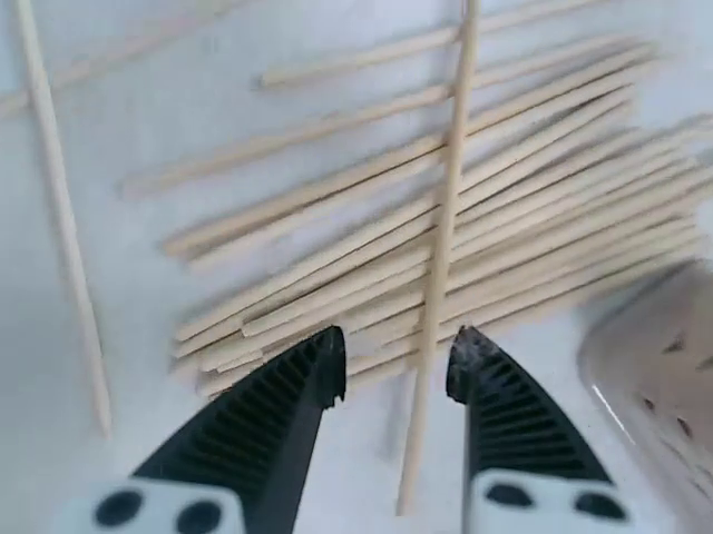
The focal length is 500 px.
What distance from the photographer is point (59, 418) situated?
7.03 inches

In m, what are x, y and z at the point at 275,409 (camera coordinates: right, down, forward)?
(-0.019, 0.029, 0.102)

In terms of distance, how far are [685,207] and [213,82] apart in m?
0.185

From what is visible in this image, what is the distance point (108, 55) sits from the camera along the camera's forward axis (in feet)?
0.568

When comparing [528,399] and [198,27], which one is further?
[198,27]

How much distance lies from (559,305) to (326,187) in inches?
3.95

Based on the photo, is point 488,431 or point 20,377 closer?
point 488,431

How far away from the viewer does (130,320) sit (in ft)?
0.587

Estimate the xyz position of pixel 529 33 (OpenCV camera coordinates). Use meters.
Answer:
(0.061, -0.087, 0.189)

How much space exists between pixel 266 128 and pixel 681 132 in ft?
0.522

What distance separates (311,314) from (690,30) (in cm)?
18.3

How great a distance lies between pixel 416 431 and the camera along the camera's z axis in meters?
0.192

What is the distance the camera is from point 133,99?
17.5 centimetres

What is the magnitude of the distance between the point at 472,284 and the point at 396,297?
0.030 metres

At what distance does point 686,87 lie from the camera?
196 mm

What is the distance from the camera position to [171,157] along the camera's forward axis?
177mm

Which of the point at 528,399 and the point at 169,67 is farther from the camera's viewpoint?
the point at 169,67

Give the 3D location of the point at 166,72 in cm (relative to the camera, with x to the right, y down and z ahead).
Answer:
(-7.0, -6.8, 17.5)

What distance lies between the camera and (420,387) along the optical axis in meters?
0.191

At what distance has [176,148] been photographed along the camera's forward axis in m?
0.177

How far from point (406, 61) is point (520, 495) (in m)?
0.155
